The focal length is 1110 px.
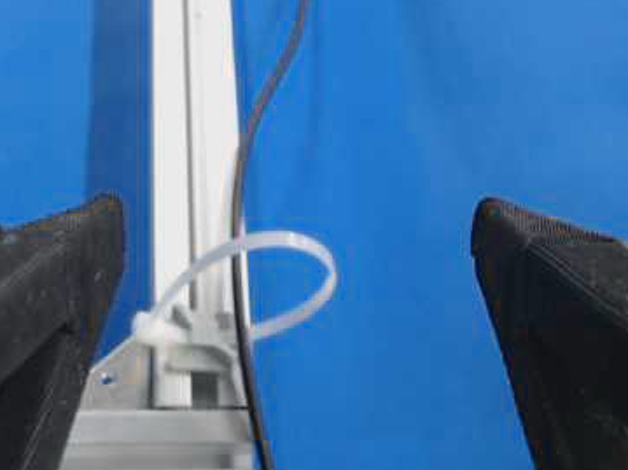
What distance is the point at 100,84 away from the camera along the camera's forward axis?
42.4 centimetres

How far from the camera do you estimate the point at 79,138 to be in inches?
16.00

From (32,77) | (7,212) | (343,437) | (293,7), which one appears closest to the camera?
(343,437)

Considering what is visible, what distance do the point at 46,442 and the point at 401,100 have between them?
33.2 cm

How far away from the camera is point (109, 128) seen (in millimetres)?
412

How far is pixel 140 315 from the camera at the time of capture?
0.32 metres

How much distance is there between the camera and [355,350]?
0.37m

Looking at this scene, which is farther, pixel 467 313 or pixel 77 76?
pixel 77 76

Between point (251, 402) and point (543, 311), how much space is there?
203mm

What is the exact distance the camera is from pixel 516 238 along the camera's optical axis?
0.14m

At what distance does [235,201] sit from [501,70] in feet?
0.52

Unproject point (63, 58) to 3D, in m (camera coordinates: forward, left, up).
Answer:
(0.429, 0.097, 0.069)

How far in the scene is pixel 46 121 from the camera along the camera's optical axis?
0.41m

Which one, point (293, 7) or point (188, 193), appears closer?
point (188, 193)

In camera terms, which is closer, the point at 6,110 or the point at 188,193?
the point at 188,193

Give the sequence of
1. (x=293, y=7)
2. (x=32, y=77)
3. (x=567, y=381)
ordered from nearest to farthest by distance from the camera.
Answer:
(x=567, y=381)
(x=32, y=77)
(x=293, y=7)

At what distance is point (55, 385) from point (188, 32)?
11.99 inches

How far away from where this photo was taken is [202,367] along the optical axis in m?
0.32

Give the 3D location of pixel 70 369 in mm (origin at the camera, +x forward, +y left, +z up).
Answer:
(139, 30, -17)

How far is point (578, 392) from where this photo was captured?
12.9 centimetres

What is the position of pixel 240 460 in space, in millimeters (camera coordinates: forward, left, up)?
(313, 21, -63)

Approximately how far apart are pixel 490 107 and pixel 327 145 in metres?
0.07

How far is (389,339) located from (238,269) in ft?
0.20
